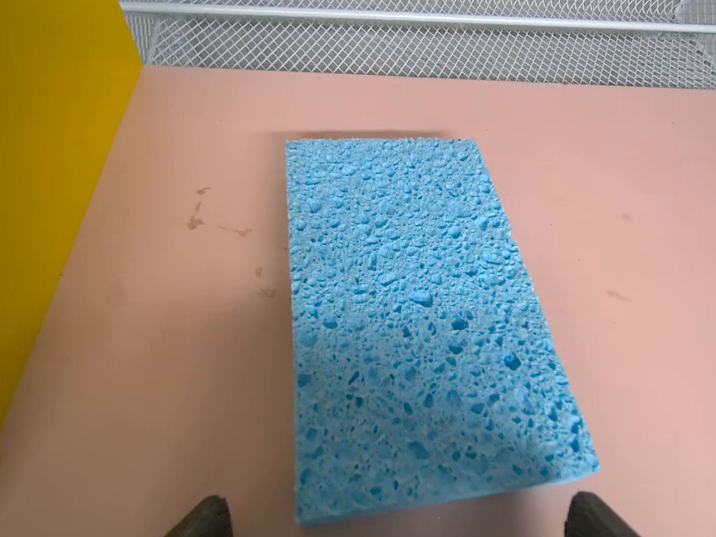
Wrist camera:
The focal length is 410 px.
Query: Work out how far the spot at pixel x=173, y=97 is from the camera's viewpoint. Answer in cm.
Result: About 19.3 centimeters
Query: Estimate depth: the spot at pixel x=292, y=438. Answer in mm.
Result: About 111 millimeters
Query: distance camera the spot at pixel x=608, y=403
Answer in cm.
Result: About 11.7 centimeters
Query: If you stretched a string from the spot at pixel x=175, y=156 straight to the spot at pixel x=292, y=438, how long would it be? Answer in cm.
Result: About 11.6 centimeters
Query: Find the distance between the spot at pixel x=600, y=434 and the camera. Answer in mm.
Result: About 112 millimeters
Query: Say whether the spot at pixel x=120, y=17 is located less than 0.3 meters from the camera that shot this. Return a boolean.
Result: True
